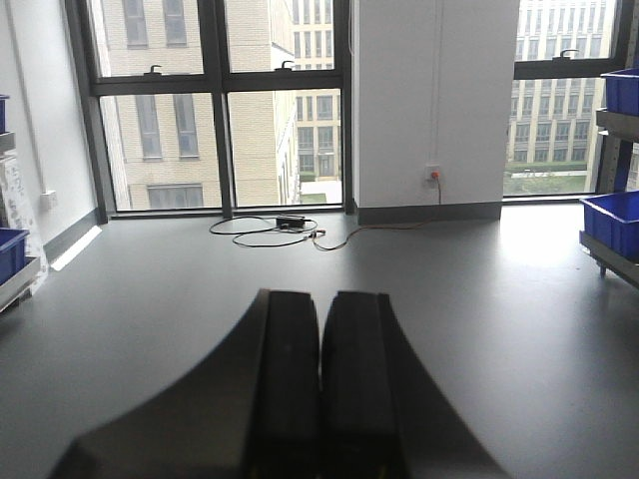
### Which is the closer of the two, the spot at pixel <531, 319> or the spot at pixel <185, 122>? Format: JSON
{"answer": "spot at pixel <531, 319>"}

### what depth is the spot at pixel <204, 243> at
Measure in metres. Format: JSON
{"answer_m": 2.78}

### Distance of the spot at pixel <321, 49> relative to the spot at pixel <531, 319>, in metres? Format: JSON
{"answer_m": 1.94}

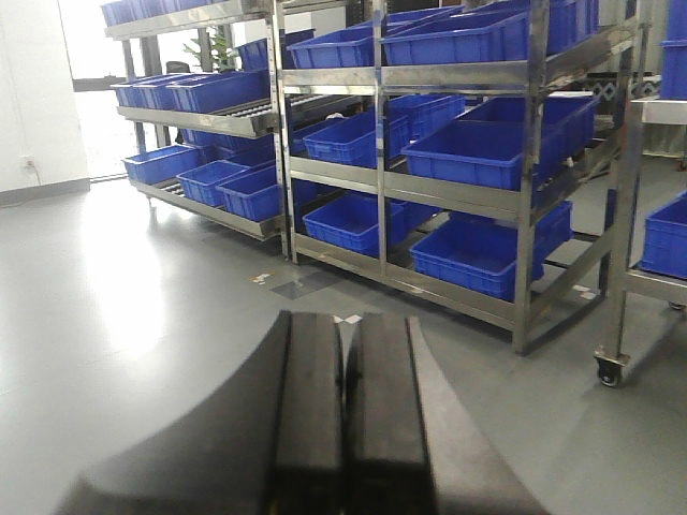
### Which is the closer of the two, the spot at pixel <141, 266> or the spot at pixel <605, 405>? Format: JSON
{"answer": "spot at pixel <605, 405>"}

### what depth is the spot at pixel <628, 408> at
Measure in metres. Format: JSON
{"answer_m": 1.52}

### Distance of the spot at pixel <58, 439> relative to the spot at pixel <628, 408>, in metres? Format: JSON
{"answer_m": 1.62}

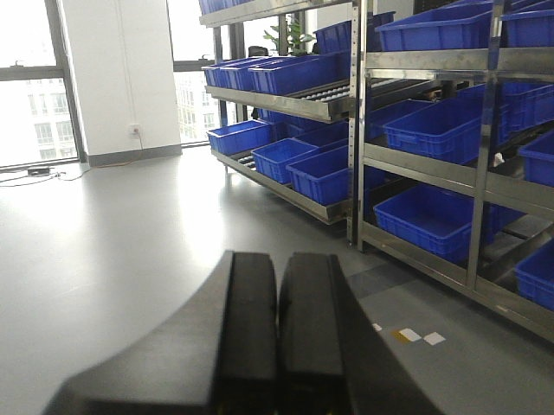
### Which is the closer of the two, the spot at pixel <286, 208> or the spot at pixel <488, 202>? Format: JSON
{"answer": "spot at pixel <488, 202>"}

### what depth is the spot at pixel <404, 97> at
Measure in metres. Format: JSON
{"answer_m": 2.24}

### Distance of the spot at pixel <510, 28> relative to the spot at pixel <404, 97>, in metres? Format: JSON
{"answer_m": 0.97}

